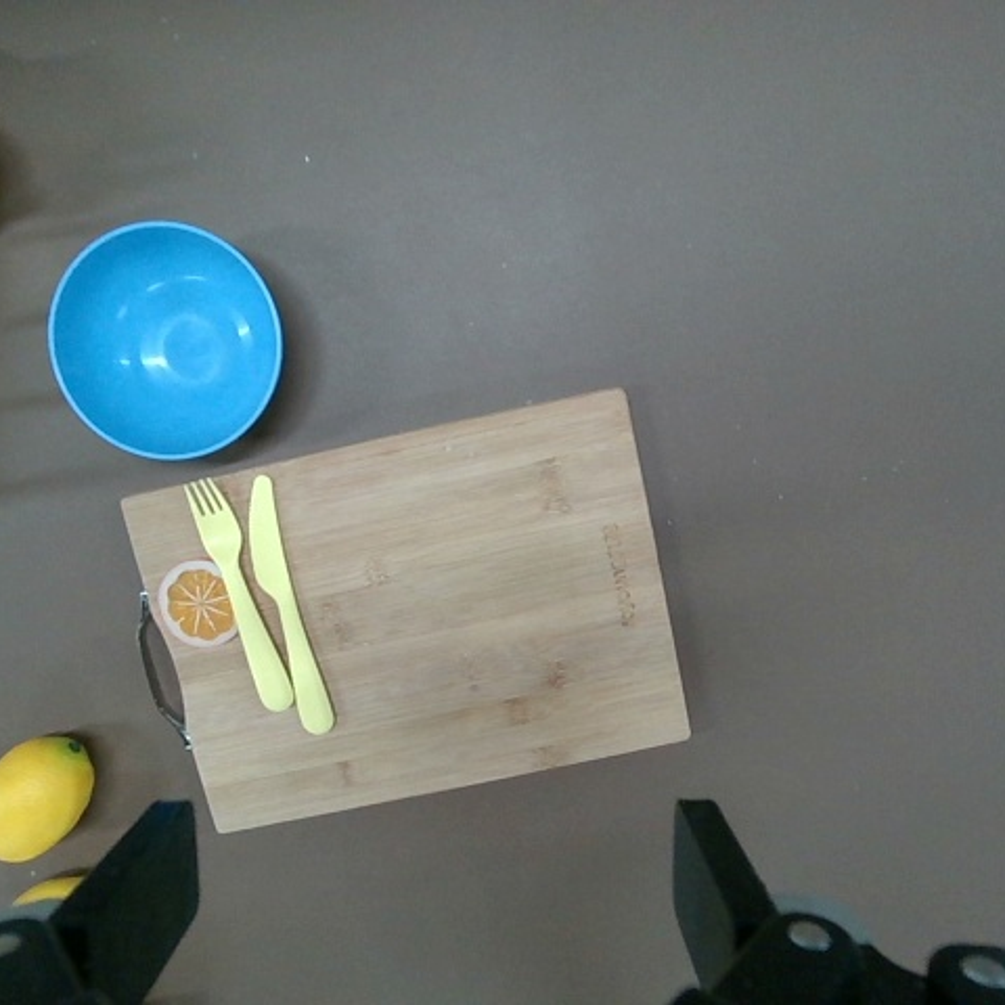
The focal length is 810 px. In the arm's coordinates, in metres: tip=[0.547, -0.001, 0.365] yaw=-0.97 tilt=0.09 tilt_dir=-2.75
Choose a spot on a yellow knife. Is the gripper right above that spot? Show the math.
Yellow knife: at (264, 532)
Going straight down, the gripper lands at: (482, 510)
Error right in the image ≈ -0.139 m
Error up in the image ≈ -0.012 m
Image right, in the arm's axes = (cos(yaw), sin(yaw)) = (cos(-0.97), sin(-0.97)) = (0.565, -0.825)
Image up, in the arm's axes = (-sin(yaw), cos(yaw)) = (0.825, 0.565)
Move = error right × image right + error up × image up = -0.139 × (0.565, -0.825) + (-0.012) × (0.825, 0.565) = (-0.088, 0.108) m
New position = tip + move = (0.547, -0.001) + (-0.088, 0.108) = (0.459, 0.107) m
Distance to move = √((-0.088)² + 0.108²) = 0.139 m
Lined up (within 0.02 m)? 0.139 ≥ 0.02, so no
